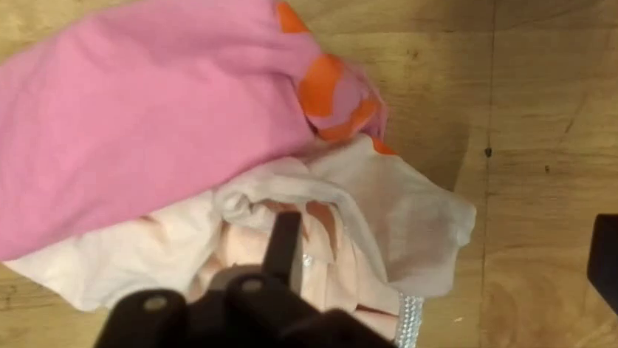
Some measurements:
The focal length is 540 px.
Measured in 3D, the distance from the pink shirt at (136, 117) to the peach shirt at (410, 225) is 6 in.
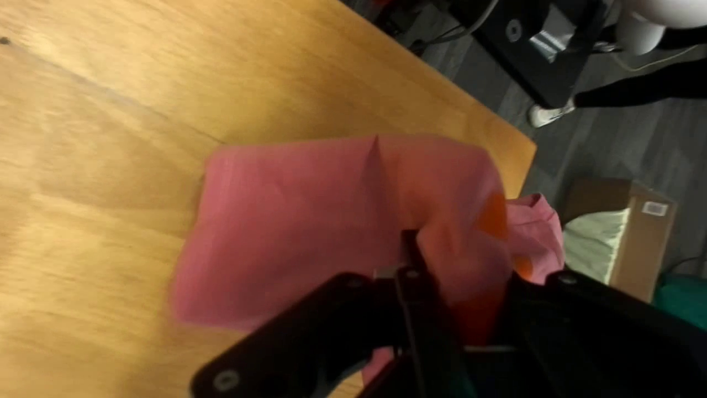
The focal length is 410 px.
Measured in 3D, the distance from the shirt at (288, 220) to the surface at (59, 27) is 8 in.
